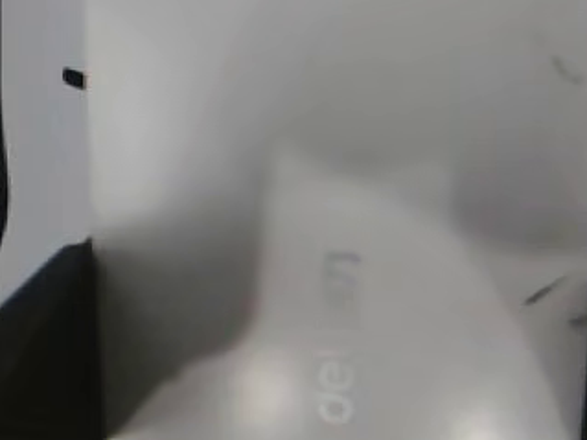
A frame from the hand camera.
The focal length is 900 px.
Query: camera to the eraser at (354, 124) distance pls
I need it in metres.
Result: 0.10 meters
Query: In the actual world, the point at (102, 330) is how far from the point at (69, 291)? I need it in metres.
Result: 0.01 meters
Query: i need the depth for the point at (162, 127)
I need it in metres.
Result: 0.11 meters
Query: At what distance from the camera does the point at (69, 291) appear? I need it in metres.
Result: 0.10 meters
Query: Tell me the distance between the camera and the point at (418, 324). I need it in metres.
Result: 0.11 meters
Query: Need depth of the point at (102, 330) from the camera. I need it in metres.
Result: 0.11 meters
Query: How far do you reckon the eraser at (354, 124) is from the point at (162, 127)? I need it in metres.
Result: 0.02 meters
